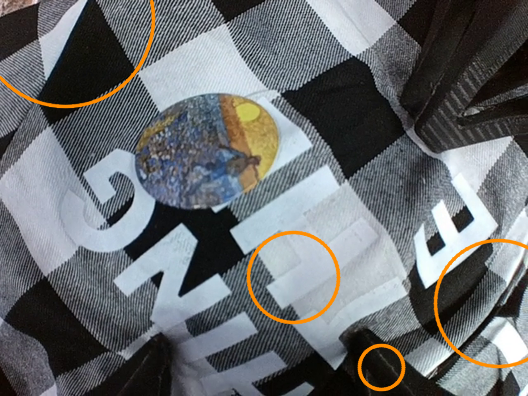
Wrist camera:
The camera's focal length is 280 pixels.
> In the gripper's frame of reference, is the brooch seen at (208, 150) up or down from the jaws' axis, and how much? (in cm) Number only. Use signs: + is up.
6.5
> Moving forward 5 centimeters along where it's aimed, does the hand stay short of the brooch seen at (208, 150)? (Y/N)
N.
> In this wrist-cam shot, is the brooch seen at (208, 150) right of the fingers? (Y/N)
N.
